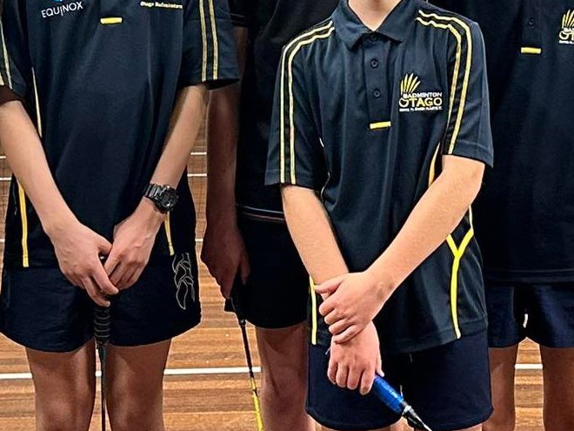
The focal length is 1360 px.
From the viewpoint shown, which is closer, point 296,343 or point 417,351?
point 417,351

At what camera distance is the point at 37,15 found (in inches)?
123

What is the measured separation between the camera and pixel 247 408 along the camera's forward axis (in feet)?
17.0

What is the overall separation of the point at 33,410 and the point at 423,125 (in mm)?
2802

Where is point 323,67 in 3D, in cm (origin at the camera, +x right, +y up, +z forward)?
(8, 31, 289)

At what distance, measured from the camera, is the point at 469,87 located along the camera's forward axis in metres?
2.83

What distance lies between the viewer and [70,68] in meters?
3.12

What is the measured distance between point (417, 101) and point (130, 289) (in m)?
0.83

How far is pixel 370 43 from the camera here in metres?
2.86

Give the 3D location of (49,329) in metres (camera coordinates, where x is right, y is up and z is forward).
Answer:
(-0.53, -0.26, 3.20)

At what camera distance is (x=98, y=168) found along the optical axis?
313cm

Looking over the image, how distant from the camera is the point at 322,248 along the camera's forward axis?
2.84 meters

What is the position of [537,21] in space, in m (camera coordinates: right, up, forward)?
(0.57, 0.45, 3.08)

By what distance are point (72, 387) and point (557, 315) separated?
1.14 m

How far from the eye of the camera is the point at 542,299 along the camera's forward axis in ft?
10.3

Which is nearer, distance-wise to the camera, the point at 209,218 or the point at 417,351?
the point at 417,351

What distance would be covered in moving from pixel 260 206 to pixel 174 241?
26 centimetres

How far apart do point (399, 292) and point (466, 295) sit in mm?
151

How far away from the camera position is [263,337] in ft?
11.5

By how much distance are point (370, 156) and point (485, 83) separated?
29 cm
